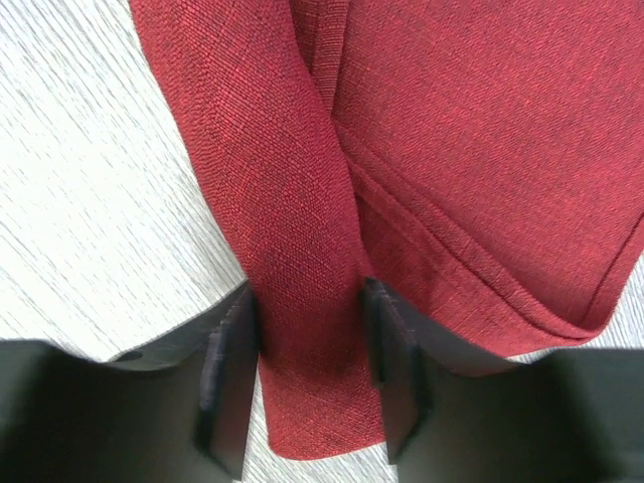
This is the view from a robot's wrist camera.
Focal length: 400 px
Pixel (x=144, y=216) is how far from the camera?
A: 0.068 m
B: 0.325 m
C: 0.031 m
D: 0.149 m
D
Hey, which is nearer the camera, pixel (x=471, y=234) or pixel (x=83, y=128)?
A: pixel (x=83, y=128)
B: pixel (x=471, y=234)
A
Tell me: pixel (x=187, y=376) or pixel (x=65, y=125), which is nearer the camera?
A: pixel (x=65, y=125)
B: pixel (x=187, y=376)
B
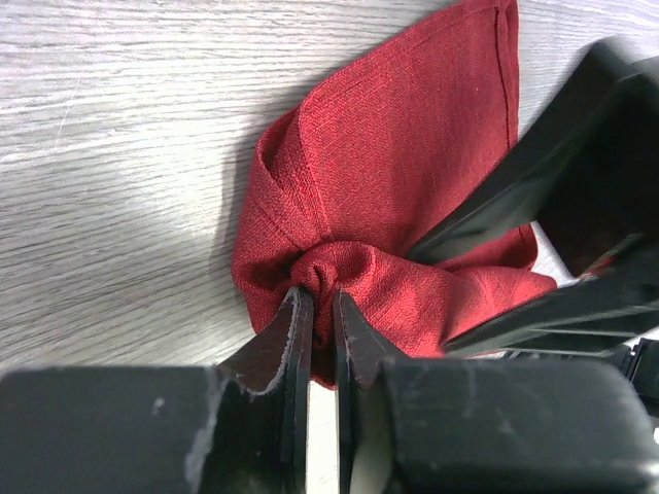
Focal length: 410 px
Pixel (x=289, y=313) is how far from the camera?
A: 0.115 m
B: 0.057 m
A
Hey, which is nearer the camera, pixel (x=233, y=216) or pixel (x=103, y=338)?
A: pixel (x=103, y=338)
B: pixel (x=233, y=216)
A
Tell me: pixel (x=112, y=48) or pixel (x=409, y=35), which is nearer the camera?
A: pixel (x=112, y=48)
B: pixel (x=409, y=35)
A
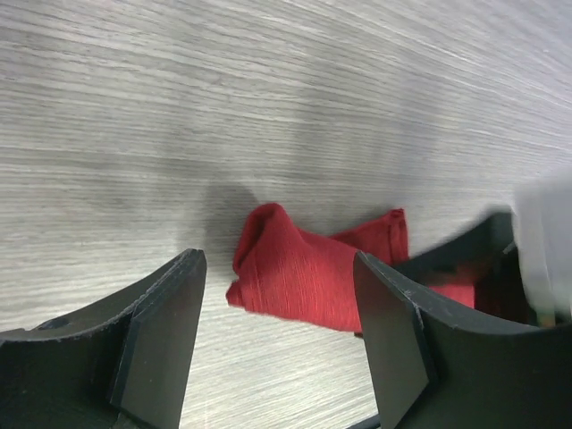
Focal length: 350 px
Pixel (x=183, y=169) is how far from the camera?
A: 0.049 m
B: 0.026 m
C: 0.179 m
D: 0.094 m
C
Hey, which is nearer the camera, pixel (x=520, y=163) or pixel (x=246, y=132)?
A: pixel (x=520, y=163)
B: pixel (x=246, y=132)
B
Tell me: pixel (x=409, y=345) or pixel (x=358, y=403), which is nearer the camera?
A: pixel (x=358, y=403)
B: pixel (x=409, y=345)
B
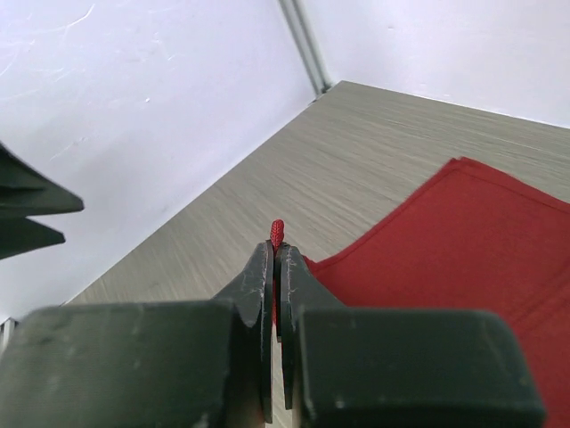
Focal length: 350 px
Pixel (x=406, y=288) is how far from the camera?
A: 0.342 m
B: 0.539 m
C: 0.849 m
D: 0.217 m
A
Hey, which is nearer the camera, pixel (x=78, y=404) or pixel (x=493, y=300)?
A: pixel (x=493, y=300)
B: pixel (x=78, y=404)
B
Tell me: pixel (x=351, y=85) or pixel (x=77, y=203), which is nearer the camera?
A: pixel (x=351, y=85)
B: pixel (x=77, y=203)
B
